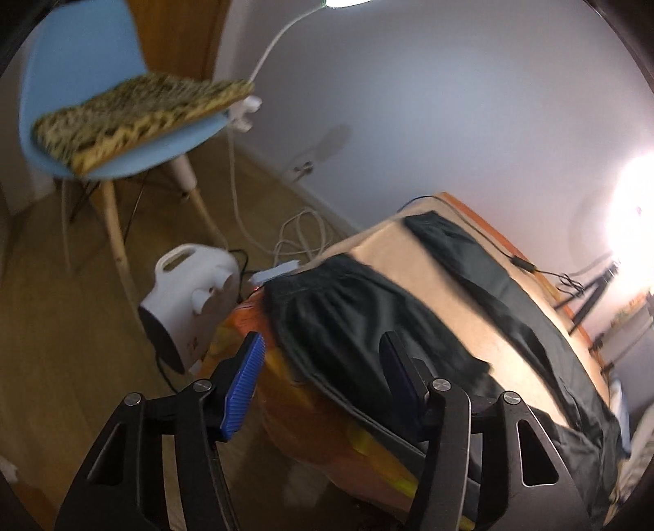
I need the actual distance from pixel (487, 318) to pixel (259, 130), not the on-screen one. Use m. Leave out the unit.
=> 1.075
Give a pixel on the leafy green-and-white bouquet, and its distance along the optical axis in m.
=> not in the image
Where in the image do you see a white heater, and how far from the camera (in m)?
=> (188, 298), 0.346 metres
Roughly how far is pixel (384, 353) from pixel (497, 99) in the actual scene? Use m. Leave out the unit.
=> 0.670
